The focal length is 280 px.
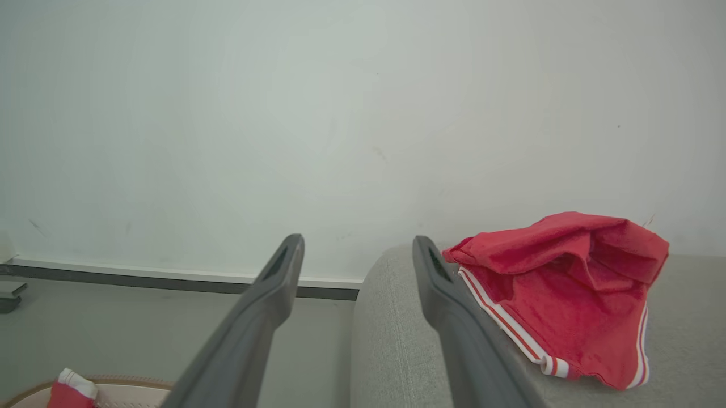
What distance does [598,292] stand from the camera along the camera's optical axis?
247 millimetres

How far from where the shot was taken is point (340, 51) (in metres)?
0.535

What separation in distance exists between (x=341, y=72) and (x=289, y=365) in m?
0.638

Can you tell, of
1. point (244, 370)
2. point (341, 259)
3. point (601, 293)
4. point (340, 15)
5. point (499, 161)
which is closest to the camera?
point (244, 370)

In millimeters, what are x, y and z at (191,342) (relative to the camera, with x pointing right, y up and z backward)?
(-402, -276, -644)

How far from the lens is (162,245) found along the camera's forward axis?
0.726m

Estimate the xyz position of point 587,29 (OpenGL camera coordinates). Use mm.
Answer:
(445, 386, -510)

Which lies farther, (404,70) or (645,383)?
(404,70)

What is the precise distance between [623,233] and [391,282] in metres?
0.258

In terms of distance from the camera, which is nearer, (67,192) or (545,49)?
(545,49)

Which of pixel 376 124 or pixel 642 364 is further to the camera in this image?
pixel 376 124

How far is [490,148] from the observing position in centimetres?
61.8

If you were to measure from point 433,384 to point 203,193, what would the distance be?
0.649 metres

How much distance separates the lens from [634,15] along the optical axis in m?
0.495

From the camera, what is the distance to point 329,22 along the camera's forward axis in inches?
20.22

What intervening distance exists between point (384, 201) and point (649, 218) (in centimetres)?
71.4

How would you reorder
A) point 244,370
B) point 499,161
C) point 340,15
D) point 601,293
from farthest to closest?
point 499,161
point 340,15
point 601,293
point 244,370

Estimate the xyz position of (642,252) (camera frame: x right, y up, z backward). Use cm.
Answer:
(23.9, -2.2, -22.3)

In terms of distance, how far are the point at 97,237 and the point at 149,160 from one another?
0.296 metres

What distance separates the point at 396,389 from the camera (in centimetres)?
26.3

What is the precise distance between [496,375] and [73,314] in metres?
1.007

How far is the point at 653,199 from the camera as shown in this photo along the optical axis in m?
0.673

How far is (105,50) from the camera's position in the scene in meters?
0.526
